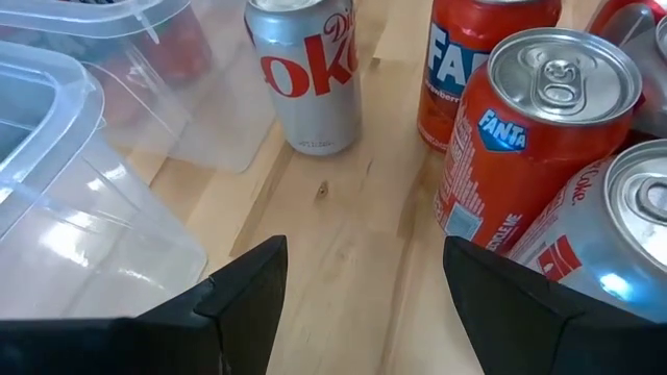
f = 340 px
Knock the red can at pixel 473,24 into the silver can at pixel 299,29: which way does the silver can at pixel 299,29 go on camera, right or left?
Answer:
left
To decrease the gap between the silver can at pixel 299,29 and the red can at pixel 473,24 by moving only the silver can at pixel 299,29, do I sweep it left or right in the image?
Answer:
right
